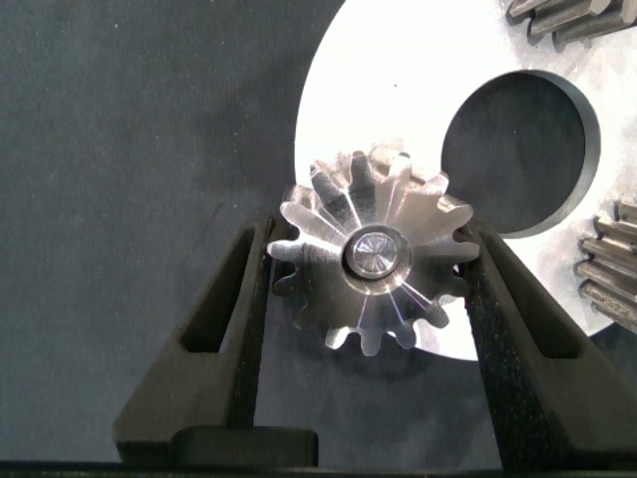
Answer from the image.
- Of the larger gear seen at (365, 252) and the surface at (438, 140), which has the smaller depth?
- the larger gear seen at (365, 252)
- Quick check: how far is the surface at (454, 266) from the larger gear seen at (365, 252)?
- 0.024 metres
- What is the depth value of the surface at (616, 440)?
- 0.063 metres
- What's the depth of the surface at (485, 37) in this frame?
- 0.124 metres
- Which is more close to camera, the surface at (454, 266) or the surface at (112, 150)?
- the surface at (454, 266)
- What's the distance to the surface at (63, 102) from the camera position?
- 0.125 metres
